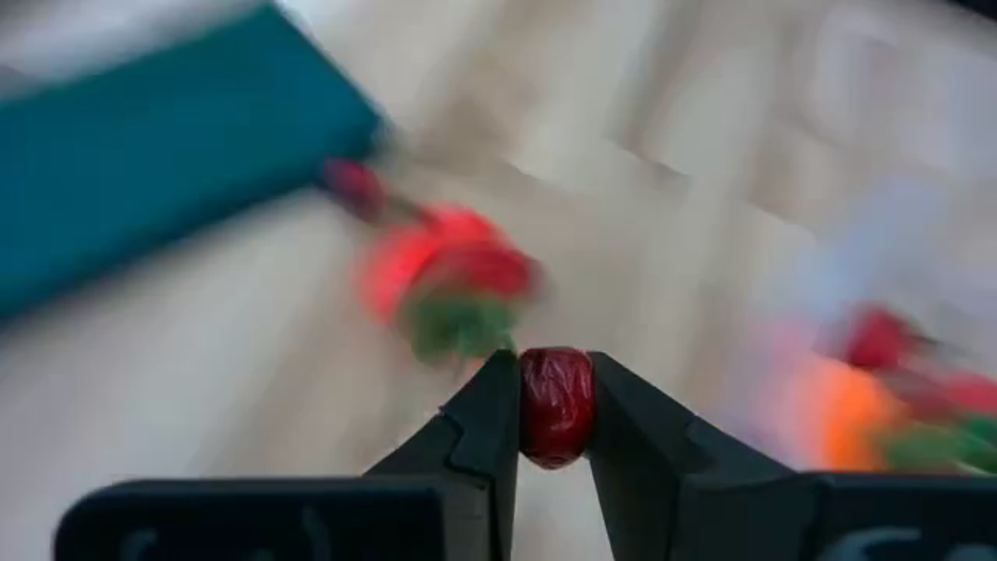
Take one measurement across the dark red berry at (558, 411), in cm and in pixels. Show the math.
True size ≈ 2.2 cm
Edges: (557, 348), (559, 466)
Apparent size = √((559 − 557)² + (466 − 348)²) = 118 px
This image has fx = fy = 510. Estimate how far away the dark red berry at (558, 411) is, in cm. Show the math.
Depth = focal length × true size ÷ apparent size = 510 × 2.2 ÷ 118 = 9.5 cm
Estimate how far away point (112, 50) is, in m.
0.264
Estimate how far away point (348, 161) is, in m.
0.244
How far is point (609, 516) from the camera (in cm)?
8.2
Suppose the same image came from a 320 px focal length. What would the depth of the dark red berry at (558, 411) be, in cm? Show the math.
Depth = focal length × true size ÷ apparent size = 320 × 2.2 ÷ 118 = 6.0 cm
